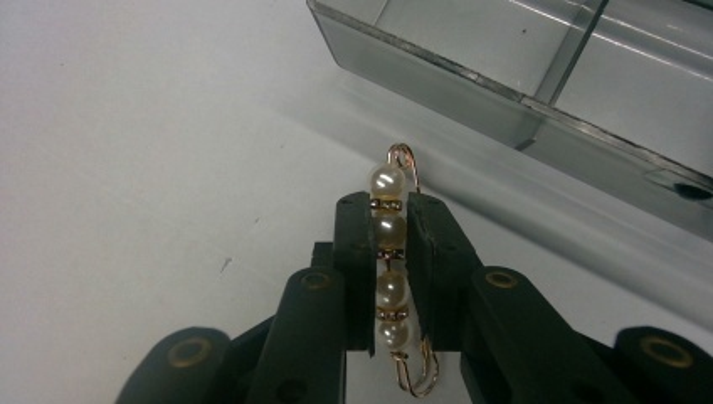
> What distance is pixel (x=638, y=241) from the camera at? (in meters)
0.112 meters
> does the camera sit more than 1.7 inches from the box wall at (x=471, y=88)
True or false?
True
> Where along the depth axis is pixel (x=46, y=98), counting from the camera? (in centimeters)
14.3 centimeters
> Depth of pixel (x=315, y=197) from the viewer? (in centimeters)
12.7 centimeters
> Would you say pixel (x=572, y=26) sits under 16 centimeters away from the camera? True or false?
True
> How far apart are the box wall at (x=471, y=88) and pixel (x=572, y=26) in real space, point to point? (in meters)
0.063 meters
